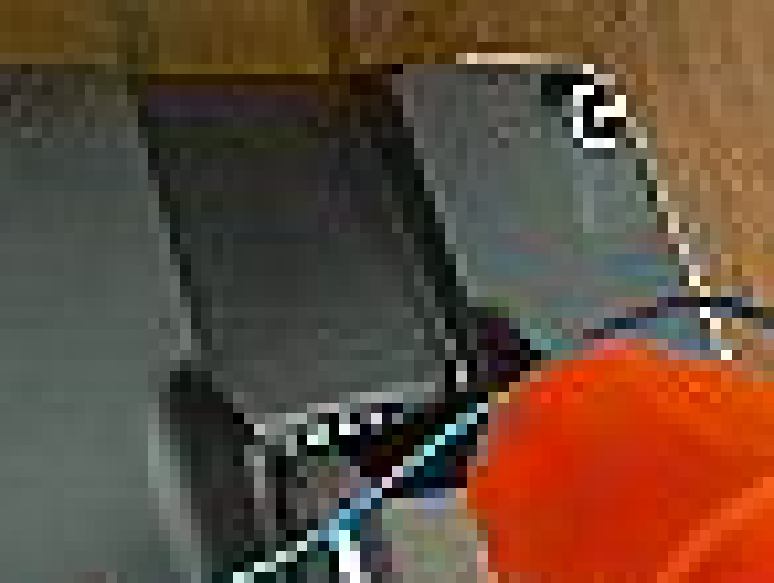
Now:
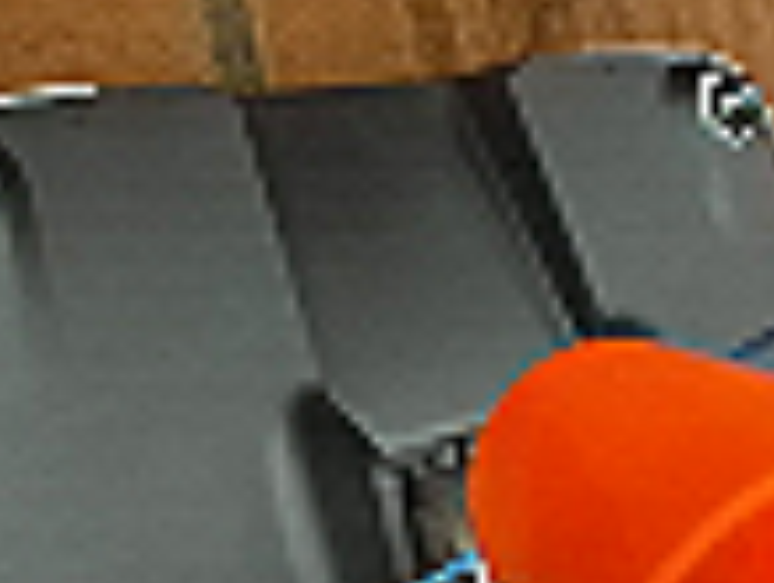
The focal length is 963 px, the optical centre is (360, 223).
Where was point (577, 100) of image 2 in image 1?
[459, 103]
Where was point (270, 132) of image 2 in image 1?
[161, 117]
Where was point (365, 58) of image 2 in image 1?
[261, 45]
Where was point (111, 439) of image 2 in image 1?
out of view
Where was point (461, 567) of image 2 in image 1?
[321, 535]
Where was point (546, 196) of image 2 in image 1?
[419, 188]
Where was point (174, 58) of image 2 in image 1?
[69, 34]
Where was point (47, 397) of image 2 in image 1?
out of view
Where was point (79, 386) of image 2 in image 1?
out of view
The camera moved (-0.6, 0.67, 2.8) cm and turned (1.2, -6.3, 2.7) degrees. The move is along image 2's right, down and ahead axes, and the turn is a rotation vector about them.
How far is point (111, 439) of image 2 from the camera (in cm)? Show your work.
Same point in image 1: out of view, so can't triangulate
Depth by eye ≈ 44.7 cm
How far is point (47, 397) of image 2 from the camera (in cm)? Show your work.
Same point in image 1: out of view, so can't triangulate
Depth by eye ≈ 44.5 cm
